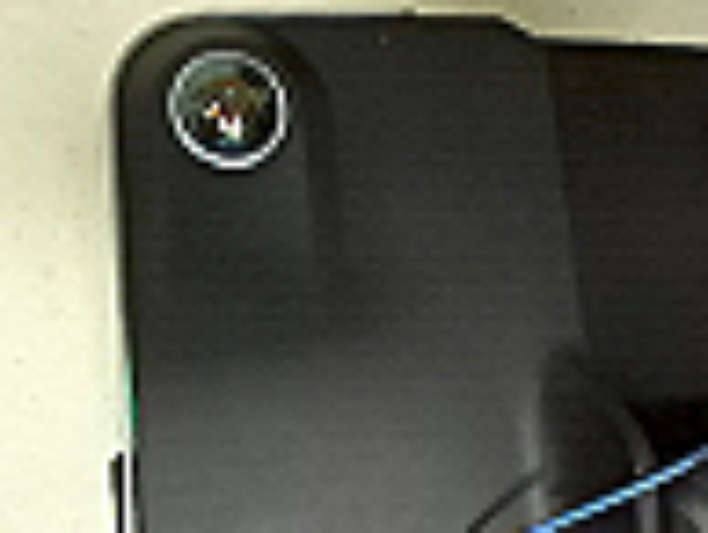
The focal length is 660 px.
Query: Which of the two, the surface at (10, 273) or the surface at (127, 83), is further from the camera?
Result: The surface at (10, 273).
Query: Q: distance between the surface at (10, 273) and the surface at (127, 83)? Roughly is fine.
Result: 32 cm.
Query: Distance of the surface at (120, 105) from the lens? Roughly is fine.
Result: 32 cm.
